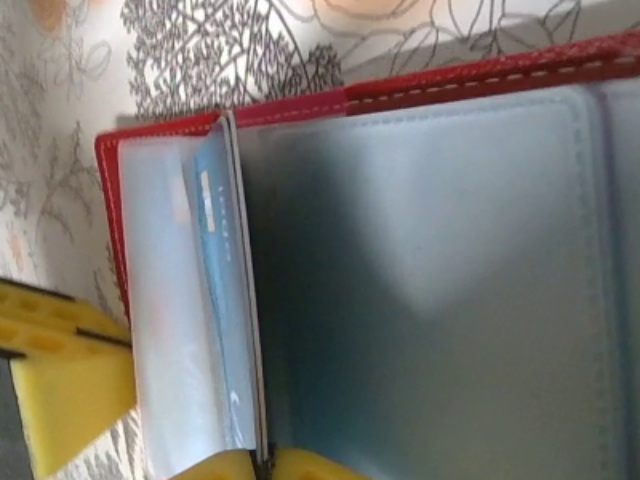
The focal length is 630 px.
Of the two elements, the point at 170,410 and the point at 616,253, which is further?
the point at 170,410

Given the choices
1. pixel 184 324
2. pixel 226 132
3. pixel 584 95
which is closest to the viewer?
pixel 584 95

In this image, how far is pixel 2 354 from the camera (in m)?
0.149

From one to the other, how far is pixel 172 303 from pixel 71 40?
0.098 metres

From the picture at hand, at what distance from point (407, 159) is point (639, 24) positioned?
0.031 meters

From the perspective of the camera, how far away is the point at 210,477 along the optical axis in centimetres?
8.0

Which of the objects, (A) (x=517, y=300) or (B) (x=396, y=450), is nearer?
(A) (x=517, y=300)

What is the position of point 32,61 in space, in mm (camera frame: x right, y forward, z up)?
(-105, 219, 66)

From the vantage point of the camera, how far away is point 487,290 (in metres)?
0.083

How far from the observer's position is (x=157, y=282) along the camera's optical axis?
14.9 cm

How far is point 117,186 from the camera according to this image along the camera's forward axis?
172mm

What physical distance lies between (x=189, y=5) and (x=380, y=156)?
0.068 meters

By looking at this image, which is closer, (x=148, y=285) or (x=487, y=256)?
(x=487, y=256)

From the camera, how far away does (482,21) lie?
0.083 metres

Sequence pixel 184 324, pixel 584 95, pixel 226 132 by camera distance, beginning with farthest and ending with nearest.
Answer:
pixel 184 324, pixel 226 132, pixel 584 95

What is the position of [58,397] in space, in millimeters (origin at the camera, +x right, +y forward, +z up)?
(-68, 156, -41)

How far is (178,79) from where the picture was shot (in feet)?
0.468

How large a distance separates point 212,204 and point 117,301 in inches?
4.27

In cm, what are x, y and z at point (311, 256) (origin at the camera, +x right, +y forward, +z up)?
(-0.2, 10.8, -0.3)

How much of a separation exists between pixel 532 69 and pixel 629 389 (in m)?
0.039

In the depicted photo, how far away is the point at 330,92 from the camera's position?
106 mm

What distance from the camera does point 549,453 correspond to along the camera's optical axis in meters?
0.081

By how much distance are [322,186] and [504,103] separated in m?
0.035
